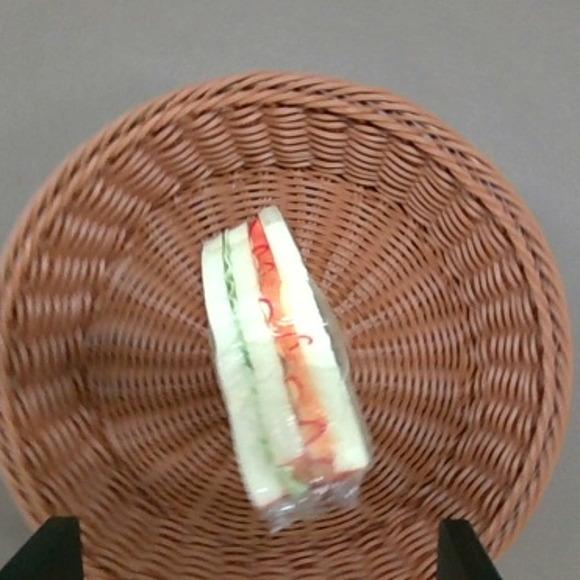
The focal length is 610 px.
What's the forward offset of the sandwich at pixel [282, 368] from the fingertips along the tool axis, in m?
0.092
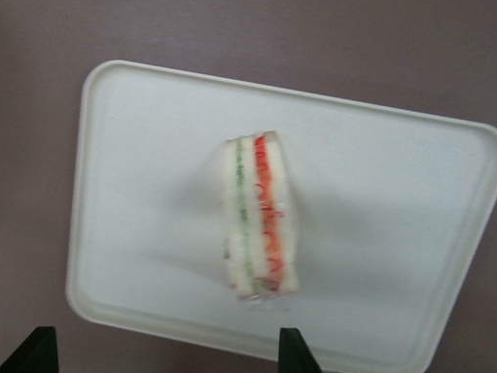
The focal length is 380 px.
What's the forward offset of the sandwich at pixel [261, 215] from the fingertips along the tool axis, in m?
0.155
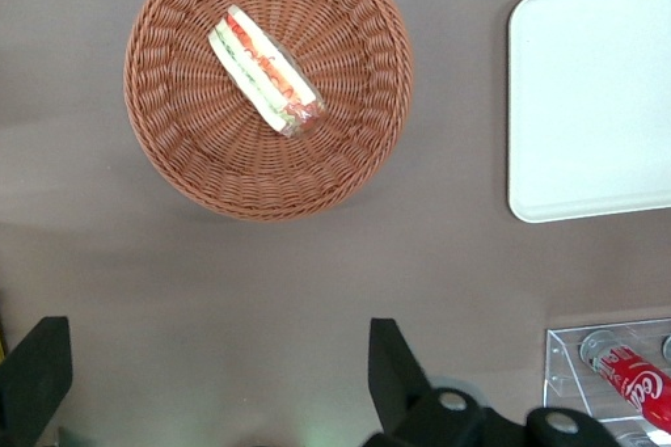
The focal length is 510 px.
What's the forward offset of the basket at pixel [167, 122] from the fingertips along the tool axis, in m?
0.404
